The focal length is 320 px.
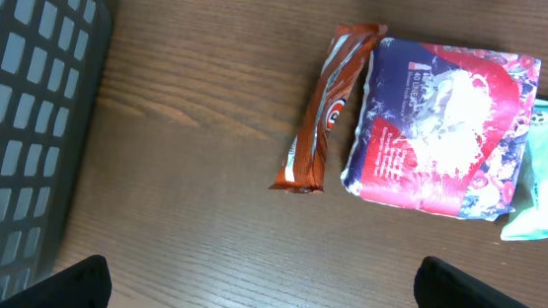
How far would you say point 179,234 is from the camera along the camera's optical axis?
31.6 cm

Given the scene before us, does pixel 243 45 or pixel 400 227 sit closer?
pixel 400 227

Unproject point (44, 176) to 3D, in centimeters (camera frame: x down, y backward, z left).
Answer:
(2.0, -27.4, 20.3)

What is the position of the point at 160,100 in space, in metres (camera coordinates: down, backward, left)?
(-0.057, -0.335, 0.120)

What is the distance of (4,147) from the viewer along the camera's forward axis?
0.734 ft

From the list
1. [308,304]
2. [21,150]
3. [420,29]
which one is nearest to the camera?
[21,150]

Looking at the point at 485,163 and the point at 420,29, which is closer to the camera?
the point at 485,163

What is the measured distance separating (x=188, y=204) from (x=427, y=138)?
0.734 feet

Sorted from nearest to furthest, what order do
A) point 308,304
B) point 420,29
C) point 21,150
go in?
point 21,150
point 308,304
point 420,29

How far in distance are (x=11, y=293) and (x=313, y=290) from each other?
0.26 meters

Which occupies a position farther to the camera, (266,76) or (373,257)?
(266,76)

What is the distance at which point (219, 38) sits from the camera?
1.106ft

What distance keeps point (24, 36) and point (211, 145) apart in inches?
6.77

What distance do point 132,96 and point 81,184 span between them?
0.355ft

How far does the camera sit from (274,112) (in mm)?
323

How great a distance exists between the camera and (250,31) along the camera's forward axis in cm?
33.5

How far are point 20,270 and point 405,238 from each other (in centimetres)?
34.3

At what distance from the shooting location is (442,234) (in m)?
0.29

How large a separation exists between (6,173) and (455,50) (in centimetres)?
35.9

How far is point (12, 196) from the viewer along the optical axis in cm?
24.0

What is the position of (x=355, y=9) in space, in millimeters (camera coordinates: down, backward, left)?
(-146, -328, -82)

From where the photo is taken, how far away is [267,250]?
0.31 metres

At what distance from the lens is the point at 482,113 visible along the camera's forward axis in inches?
9.65
